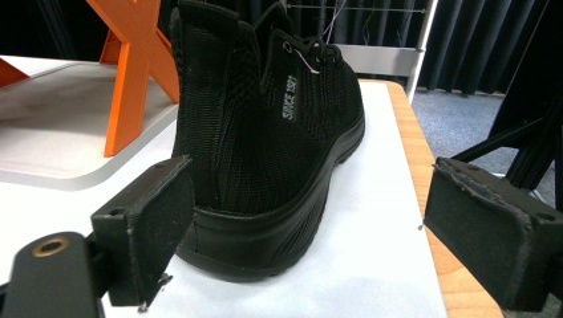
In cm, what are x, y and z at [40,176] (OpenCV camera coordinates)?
(-17.5, 1.3, 20.8)

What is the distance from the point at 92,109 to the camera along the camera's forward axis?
0.30m

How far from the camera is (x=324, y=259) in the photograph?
16.2 centimetres

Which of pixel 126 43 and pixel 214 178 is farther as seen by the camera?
pixel 126 43

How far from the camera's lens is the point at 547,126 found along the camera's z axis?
1.00m

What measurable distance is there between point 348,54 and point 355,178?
5.156 ft

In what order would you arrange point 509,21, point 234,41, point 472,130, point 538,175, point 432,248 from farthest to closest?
point 509,21 → point 472,130 → point 538,175 → point 432,248 → point 234,41

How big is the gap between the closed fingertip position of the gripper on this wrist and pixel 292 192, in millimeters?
37

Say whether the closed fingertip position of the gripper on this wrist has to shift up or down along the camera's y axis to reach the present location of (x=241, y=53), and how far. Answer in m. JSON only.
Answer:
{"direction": "up", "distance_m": 0.049}

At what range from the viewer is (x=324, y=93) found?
0.682 ft

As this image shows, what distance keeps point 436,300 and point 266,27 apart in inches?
7.21

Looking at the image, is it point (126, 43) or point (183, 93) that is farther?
point (126, 43)

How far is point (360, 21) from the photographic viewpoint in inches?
72.52

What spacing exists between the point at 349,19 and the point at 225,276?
2002mm

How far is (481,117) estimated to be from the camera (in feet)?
5.68

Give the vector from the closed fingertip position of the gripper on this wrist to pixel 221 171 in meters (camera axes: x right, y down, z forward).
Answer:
(-0.035, -0.001, 0.013)

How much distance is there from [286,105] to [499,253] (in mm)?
130

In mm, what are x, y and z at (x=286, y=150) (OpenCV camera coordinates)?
(3, -4, 154)

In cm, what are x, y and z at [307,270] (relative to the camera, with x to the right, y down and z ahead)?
(1.4, 6.1, 15.5)

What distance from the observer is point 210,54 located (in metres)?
0.11

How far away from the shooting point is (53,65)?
0.47 metres

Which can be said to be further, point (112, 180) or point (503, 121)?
point (503, 121)

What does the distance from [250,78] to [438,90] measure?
2.32 m

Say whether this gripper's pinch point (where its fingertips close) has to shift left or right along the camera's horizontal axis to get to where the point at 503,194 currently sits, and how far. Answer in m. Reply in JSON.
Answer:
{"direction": "right", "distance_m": 0.046}

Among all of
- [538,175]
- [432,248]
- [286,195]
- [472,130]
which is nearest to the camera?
[286,195]

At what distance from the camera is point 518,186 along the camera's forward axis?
1.14 metres

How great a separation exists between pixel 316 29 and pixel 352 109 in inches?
73.33
